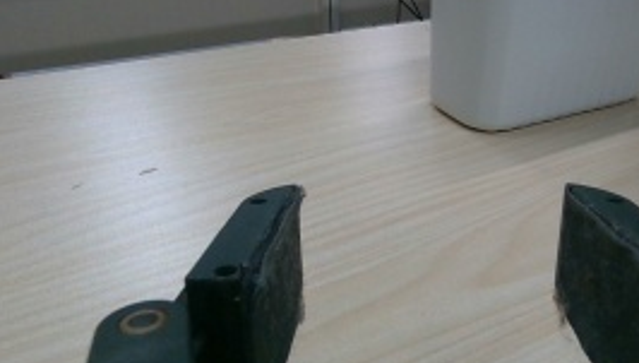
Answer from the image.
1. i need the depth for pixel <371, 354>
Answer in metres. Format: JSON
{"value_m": 0.166}
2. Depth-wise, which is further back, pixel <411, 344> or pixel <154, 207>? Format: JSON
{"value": "pixel <154, 207>"}
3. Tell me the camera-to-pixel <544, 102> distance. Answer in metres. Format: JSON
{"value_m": 0.294}
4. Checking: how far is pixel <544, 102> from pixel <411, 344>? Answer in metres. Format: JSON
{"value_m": 0.191}
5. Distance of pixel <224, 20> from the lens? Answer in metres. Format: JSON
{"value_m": 1.549}
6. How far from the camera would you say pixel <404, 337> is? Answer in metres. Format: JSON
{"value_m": 0.170}
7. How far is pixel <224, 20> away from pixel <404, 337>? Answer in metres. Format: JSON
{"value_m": 1.501}
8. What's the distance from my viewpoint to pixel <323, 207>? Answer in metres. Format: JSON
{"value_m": 0.239}
